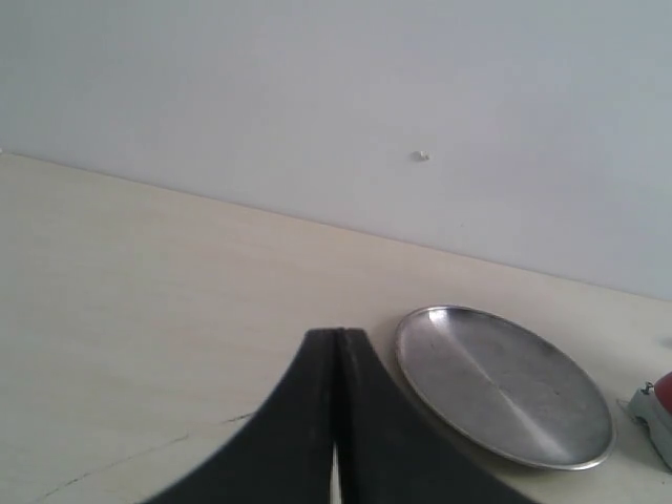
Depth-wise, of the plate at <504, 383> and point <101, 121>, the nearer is the plate at <504, 383>.
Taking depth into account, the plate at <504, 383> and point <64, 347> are 14.9 inches apart.
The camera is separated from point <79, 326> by 16.4 inches.
